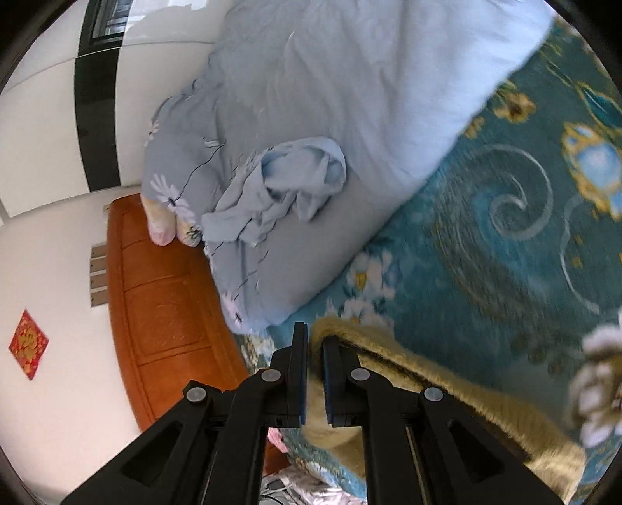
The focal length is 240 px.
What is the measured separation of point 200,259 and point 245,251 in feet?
2.367

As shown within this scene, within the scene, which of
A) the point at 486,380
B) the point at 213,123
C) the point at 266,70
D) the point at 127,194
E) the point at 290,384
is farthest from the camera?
the point at 127,194

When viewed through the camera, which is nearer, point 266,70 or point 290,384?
point 290,384

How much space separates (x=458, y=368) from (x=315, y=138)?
0.324m

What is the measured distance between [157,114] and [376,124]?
1.004 m

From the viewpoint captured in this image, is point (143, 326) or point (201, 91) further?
point (143, 326)

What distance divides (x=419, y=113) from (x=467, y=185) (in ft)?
0.266

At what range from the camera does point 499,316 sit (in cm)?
17.6

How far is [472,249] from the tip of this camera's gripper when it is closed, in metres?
0.178

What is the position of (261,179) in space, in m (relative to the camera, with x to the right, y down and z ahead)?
(-0.072, -0.128, 0.335)

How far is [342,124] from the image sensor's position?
242 millimetres

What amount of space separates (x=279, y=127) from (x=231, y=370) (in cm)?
97.3

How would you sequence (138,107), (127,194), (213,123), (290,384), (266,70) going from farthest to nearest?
(127,194) > (138,107) > (213,123) > (266,70) > (290,384)

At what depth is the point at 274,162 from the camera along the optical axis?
0.310m

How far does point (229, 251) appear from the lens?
0.617m

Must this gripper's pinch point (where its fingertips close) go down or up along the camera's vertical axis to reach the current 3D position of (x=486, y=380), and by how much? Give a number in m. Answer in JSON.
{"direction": "down", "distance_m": 0.091}

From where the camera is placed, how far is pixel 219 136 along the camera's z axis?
2.031 feet

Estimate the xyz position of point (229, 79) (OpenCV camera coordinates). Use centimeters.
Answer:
(-22.7, -52.5, 48.9)

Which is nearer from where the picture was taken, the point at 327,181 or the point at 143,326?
the point at 327,181

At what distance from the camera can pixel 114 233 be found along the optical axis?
1.050m

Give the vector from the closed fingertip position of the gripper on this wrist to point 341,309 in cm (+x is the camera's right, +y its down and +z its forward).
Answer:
(5.2, 3.7, 26.7)

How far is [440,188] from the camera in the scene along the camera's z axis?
8.20 inches

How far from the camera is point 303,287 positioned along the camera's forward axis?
0.408 m

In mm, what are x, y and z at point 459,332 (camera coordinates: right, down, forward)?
(166, 74, 219)

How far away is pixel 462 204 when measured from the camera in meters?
0.192

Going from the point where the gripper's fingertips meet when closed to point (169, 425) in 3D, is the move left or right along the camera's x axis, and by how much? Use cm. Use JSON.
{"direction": "left", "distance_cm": 4.3}

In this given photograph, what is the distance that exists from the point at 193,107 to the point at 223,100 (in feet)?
0.727
